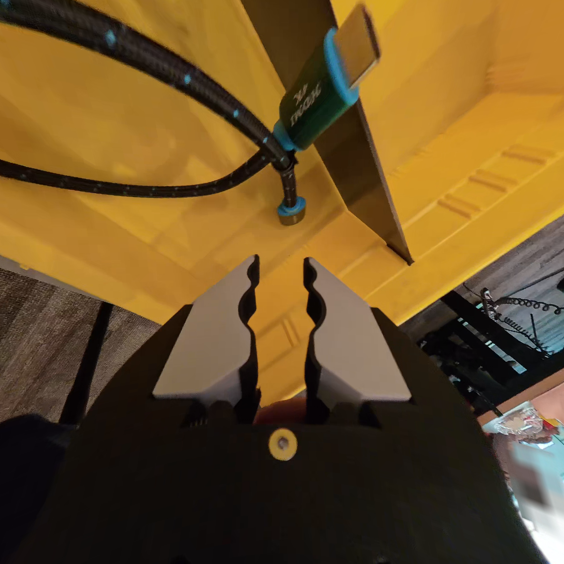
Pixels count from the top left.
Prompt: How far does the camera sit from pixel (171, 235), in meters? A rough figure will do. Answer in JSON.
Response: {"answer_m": 0.17}

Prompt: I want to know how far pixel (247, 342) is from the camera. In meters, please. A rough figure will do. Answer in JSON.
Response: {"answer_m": 0.08}

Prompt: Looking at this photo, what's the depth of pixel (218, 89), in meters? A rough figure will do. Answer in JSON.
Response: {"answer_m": 0.07}

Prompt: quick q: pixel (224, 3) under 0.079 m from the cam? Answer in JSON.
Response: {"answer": false}

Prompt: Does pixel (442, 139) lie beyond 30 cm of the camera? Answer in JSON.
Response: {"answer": false}

